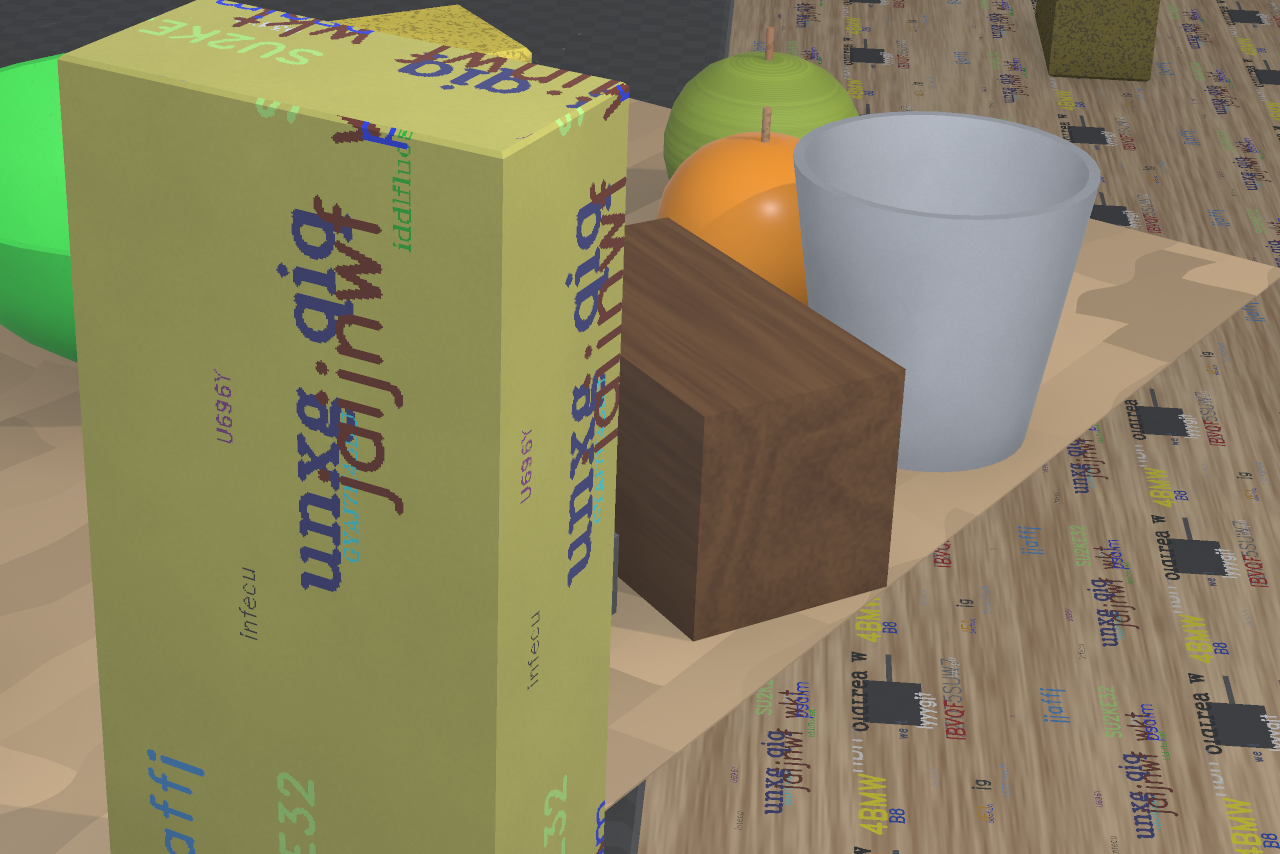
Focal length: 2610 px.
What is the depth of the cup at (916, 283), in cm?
68.0
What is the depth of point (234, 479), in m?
0.44
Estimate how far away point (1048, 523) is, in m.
1.95
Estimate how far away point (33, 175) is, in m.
0.79
